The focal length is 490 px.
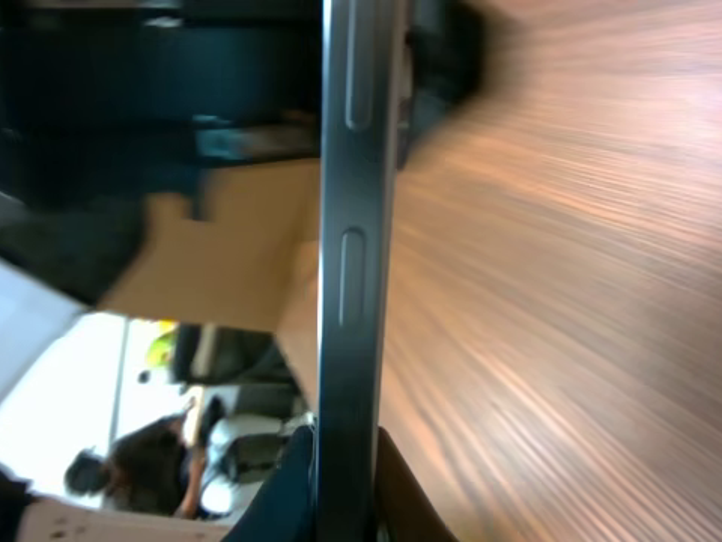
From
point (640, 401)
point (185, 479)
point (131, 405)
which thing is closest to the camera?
point (640, 401)

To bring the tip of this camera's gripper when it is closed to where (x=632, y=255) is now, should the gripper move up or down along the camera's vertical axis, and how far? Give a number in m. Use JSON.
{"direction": "up", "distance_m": 0.045}

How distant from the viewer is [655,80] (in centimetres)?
32.4

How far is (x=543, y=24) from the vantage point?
1.371ft

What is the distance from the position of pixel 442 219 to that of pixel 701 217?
0.831ft

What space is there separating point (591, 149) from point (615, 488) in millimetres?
232

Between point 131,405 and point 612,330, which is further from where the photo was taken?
point 131,405

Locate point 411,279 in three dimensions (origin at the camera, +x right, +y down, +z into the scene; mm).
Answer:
(56, 9, 555)

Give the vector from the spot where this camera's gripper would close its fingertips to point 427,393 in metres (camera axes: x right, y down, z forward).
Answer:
(0.072, 0.092, 0.412)

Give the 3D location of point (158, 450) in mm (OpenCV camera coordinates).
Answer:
(-931, 826, 2204)

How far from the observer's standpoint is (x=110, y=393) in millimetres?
2541

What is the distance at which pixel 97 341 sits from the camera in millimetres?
2491

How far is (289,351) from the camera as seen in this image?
2.926 ft

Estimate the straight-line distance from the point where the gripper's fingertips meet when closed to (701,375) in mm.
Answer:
270

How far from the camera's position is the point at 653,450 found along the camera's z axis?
29.9cm

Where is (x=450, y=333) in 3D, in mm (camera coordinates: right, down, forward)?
(87, 61, 484)

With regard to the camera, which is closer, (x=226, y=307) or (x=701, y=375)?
(x=701, y=375)

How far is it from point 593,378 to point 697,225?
0.388 feet

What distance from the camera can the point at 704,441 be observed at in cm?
27.5

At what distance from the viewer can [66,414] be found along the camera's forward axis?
249.0 cm

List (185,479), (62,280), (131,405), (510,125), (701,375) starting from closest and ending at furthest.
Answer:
1. (62,280)
2. (701,375)
3. (510,125)
4. (185,479)
5. (131,405)

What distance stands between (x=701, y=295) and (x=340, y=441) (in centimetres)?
29.3

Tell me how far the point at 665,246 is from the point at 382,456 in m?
0.296

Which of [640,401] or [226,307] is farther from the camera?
[226,307]

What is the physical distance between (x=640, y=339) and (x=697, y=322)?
3.6cm

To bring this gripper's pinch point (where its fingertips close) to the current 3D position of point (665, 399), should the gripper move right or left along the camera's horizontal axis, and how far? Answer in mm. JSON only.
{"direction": "right", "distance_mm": 185}

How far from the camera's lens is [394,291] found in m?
0.586
